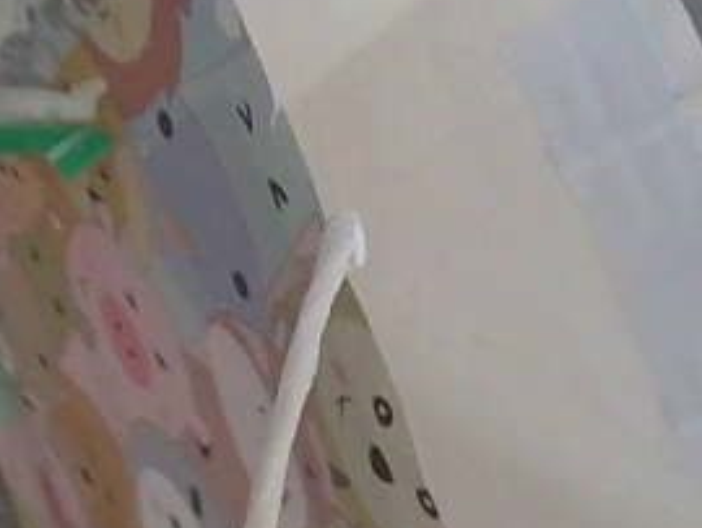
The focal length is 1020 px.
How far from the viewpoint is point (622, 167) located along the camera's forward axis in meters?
0.261

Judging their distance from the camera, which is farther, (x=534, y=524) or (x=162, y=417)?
(x=534, y=524)

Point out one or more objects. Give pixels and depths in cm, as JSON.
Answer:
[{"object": "bag", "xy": [466, 266], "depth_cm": 30.9}]

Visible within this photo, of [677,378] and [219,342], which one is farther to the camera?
[677,378]

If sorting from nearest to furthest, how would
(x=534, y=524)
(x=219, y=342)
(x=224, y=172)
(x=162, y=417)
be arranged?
(x=224, y=172)
(x=219, y=342)
(x=162, y=417)
(x=534, y=524)

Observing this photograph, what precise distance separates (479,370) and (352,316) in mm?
150

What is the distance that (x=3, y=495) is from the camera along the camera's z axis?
38.7 centimetres

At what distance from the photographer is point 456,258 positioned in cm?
31.0

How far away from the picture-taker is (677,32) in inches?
9.55

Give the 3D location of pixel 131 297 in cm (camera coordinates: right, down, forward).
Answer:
(-5.3, 0.8, 24.4)

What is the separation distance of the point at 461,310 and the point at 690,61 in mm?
104

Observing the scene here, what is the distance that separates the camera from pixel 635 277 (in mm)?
267

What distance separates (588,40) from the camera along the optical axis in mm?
254

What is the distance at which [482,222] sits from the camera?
299mm

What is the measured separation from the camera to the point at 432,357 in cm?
32.9

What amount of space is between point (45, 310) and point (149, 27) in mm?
126

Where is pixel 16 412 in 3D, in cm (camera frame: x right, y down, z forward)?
(-12.0, 5.3, 35.5)

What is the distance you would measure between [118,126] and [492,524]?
176 millimetres
